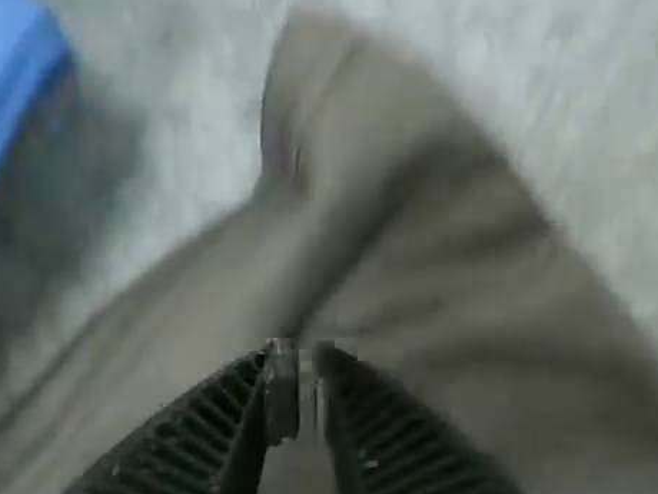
- How much extra distance from the camera does the point at (80, 36) have compared with the point at (189, 471)? (in inches)
- 1.8 inches
- depth from camera for the point at (449, 328)
(in inches)
- 6.2 inches
- What's the distance from my viewpoint to the point at (519, 448)? (in inches)
- 6.6 inches
- Give me the range from the camera to the point at (384, 297). (in inches)
- 6.1 inches
- For my depth test, please say which of the point at (406, 341) and the point at (359, 434) is the farther object.
- The point at (406, 341)
- Give the 3D distance separating the point at (449, 328) and the point at (80, 36). (in inches)
- 4.2 inches
